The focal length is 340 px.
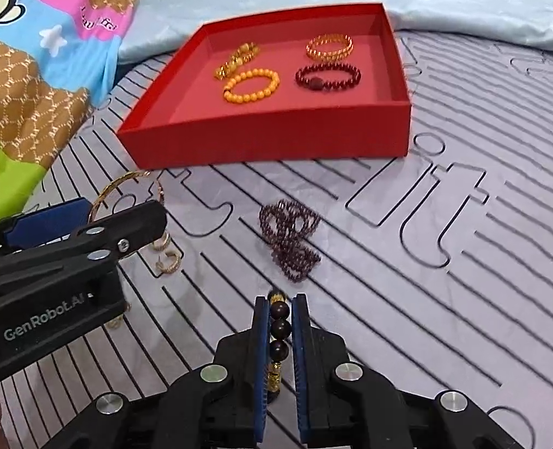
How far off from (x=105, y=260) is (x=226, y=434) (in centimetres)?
6.0

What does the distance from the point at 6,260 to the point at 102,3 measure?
0.751 m

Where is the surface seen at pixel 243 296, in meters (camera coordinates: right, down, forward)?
(-0.021, 0.046, 0.212)

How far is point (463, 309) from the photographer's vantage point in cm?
17.2

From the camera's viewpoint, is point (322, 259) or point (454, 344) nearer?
point (454, 344)

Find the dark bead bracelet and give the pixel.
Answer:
[278,332]

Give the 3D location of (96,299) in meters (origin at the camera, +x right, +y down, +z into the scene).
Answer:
(-0.055, 0.023, 0.090)

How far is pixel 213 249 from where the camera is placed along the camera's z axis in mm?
238

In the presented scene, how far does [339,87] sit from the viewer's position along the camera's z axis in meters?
0.316

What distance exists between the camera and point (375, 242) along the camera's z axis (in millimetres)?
212

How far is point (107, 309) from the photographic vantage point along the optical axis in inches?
3.66

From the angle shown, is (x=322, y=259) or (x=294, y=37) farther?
(x=294, y=37)

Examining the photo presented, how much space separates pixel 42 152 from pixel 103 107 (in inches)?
4.36

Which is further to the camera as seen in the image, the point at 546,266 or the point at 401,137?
the point at 401,137

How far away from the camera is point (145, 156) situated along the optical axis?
0.288 meters

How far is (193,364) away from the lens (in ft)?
0.628

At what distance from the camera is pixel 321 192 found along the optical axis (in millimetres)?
245

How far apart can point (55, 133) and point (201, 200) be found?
30.5 cm
